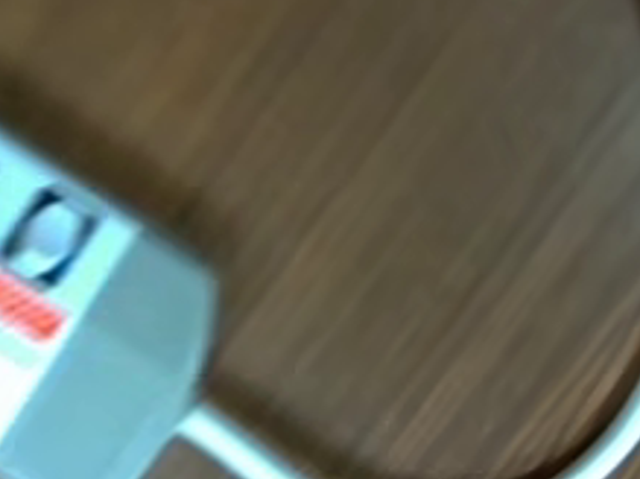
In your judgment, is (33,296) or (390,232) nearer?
(33,296)

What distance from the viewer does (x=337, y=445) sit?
0.829ft

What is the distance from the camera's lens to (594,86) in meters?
0.24

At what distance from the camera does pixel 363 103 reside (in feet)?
0.79

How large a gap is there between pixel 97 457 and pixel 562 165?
13.5cm

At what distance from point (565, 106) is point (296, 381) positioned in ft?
0.33

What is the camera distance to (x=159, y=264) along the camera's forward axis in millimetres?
222

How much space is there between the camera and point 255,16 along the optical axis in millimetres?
236

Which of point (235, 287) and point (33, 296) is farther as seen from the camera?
point (235, 287)

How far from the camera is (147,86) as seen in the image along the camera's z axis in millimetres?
236

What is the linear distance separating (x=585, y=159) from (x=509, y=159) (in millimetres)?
20

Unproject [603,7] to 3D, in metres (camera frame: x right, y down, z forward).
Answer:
(0.073, -0.060, 0.242)

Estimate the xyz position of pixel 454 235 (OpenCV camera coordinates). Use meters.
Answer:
(0.034, -0.002, 0.247)

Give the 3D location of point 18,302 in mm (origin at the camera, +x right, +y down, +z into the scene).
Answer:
(-69, 14, 218)

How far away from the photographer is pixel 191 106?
0.24m

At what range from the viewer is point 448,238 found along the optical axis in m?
0.25

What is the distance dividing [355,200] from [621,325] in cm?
7.8

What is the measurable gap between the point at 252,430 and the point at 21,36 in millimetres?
117

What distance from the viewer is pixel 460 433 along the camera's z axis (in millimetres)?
255

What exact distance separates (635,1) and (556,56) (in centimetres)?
2.5

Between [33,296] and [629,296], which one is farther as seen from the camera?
[629,296]
